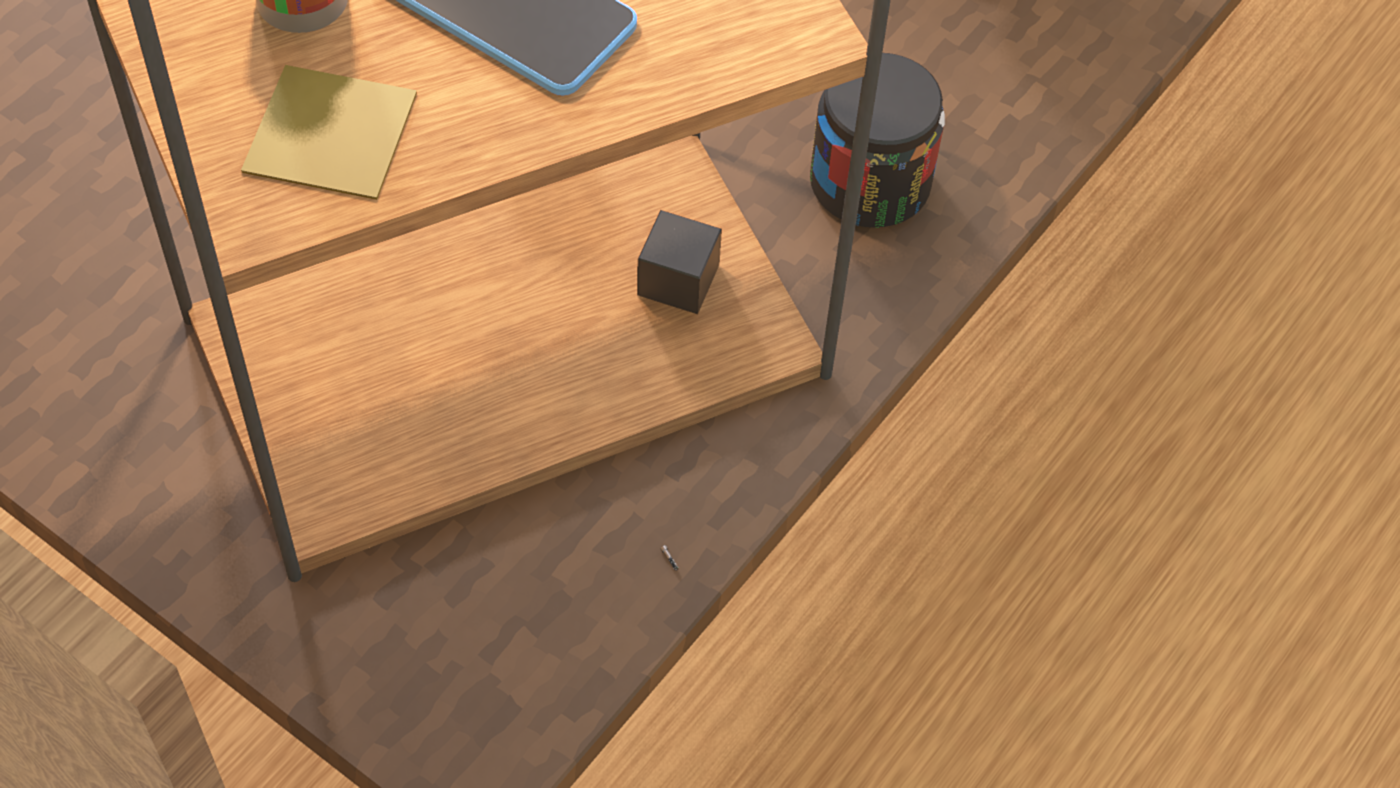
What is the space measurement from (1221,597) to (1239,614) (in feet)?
0.084

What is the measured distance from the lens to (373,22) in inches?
48.49

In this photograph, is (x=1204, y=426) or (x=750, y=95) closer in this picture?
(x=750, y=95)

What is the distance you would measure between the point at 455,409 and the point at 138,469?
21.3cm

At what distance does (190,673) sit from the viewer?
223.6 cm

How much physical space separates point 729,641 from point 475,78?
1.156 m

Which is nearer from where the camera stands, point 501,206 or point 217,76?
point 217,76

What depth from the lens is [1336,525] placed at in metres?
2.371

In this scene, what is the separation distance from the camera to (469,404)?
1475 mm

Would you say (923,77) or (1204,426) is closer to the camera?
(923,77)

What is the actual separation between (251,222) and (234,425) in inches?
13.25

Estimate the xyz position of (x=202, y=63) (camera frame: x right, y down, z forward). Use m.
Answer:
(-0.274, -0.182, 1.212)

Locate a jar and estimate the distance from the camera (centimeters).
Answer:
[890,144], 150.1 centimeters

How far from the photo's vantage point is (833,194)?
156.3 centimetres

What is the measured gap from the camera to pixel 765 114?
163.6cm

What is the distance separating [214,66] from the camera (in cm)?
121.1

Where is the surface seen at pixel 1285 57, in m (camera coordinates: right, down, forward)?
(0.723, -0.416, 2.717)

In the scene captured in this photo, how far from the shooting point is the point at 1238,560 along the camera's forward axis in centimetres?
234.4
